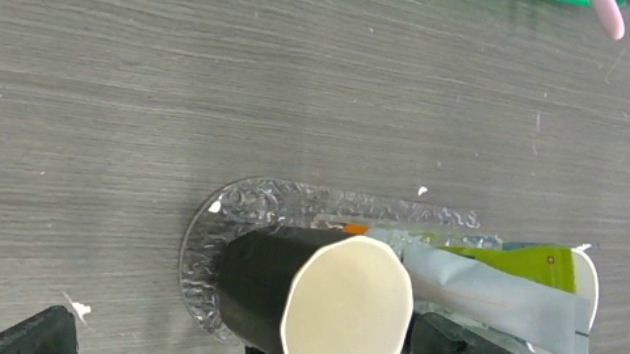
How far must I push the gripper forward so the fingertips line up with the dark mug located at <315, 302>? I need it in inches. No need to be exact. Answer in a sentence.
Only counting the approach direction, the dark mug located at <315, 302> is forward of the fingertip plane by 3 in.
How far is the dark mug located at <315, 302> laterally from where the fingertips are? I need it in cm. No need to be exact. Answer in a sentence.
With respect to the gripper tips, the lateral displacement of the dark mug located at <315, 302> is 3 cm to the right.
